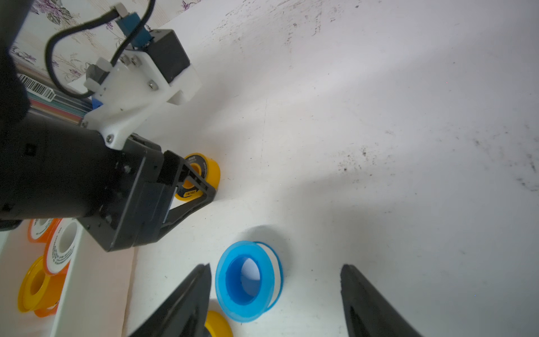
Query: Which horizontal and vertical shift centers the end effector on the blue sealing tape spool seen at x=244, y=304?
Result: 0.9 inches left, then 2.7 inches down
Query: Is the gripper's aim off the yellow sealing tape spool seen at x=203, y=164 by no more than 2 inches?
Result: no
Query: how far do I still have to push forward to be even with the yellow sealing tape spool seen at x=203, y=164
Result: 5.2 inches
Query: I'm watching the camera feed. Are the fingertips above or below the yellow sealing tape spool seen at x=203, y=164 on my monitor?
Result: below
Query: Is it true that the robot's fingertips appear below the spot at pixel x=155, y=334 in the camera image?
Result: no
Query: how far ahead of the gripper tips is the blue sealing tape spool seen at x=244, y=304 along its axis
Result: 1.0 inches
